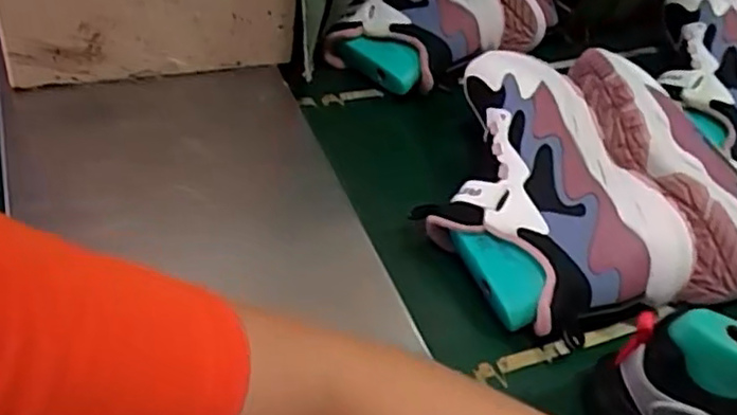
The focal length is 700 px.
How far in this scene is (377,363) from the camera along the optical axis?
0.31 m

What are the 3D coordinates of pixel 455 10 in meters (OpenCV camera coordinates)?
(0.088, -0.199, 0.705)

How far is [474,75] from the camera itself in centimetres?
63.5

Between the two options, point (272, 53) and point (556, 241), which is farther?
point (272, 53)

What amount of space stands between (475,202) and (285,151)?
16.0 centimetres

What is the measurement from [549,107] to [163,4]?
324mm

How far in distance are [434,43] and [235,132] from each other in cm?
22.3

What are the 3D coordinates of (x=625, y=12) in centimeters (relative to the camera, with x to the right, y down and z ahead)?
(28.6, -21.8, 78.0)

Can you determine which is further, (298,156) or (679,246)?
(298,156)

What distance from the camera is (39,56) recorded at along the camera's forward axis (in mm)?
549

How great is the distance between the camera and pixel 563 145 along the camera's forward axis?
1.823ft

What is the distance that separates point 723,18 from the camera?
74.5cm

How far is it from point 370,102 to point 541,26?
8.20 inches

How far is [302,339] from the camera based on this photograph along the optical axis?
0.30 m

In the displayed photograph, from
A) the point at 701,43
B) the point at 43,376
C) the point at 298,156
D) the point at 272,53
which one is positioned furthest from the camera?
the point at 701,43

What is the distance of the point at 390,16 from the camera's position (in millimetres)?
686

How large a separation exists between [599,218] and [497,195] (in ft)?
0.25

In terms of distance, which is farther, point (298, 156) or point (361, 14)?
point (361, 14)

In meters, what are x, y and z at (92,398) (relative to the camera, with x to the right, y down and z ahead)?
(-0.090, 0.063, 0.229)

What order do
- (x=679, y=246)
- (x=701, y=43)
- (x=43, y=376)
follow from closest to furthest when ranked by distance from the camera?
(x=43, y=376) < (x=679, y=246) < (x=701, y=43)

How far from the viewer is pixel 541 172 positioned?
0.54m

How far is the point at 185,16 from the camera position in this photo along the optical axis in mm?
582

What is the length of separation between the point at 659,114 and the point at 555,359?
9.23 inches
